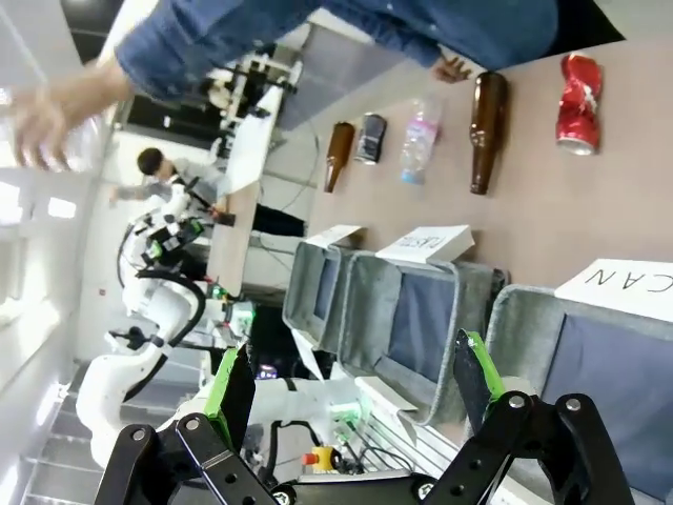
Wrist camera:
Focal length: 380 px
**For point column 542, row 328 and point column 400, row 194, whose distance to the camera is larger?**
point column 400, row 194

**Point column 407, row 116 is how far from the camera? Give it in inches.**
30.8 inches

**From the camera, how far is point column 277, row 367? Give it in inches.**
89.8 inches

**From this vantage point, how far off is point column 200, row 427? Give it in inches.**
3.8 inches

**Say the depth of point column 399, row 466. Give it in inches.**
31.5 inches

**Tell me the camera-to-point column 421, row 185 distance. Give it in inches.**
27.9 inches

